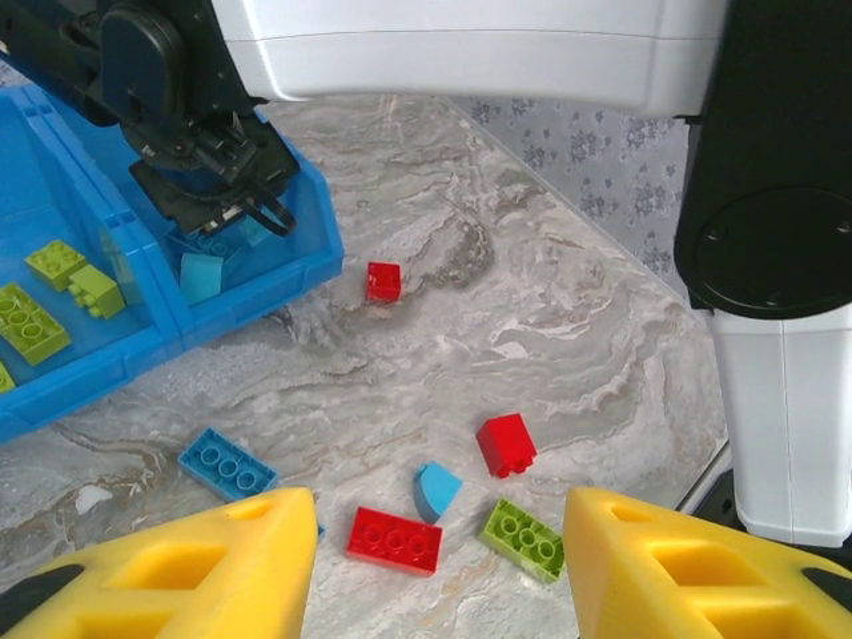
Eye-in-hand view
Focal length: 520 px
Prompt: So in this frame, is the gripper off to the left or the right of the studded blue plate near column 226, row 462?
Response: right

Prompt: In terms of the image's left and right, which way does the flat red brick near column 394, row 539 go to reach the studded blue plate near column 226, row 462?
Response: left

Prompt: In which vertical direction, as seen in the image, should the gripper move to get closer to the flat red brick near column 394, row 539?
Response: down

